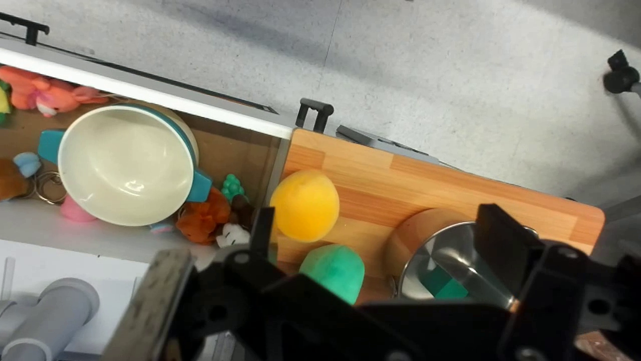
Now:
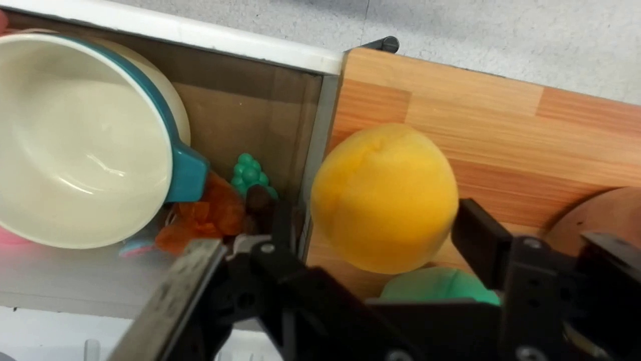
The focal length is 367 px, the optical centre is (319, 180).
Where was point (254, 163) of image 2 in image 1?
[236, 180]
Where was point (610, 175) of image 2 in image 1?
[430, 201]
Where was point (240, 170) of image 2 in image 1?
[227, 184]
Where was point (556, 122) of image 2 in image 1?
[400, 172]
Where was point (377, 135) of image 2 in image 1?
[303, 175]
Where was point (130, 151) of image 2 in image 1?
[160, 168]
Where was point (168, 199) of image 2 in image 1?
[187, 200]
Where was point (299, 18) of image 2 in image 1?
[271, 61]
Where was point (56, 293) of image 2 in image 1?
[119, 250]
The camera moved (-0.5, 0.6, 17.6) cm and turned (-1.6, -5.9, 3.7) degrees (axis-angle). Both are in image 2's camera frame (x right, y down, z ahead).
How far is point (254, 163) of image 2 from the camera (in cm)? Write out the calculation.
Match in image 1: (236, 180)
Lens distortion: small
Without the rotation = (236, 180) rotated by (1.6, 5.9, -3.7) degrees = (275, 174)
Parallax in x = 275 - 254 = 21 px
Pixels from centre = 275 - 319 = -44 px
Depth = (focal length * move right - pixels from centre * move ahead) / parallax = (367 * (-0.5) - (-44) * 17.6) / 21 = (-183.5 - (-774.4)) / 21 = 590.9 / 21 = 28.1 cm
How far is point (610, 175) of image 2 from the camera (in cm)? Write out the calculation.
Match in image 1: (430, 201)
Lens distortion: small
Without the rotation = (430, 201) rotated by (1.6, 5.9, -3.7) degrees = (473, 183)
Parallax in x = 473 - 610 = -137 px
Pixels from centre = 473 - 319 = 154 px
Depth = (focal length * move right - pixels from centre * move ahead) / parallax = (367 * (-0.5) - 154 * 17.6) / (-137) = (-183.5 - 2710.4) / (-137) = -2893.9 / (-137) = 21.1 cm
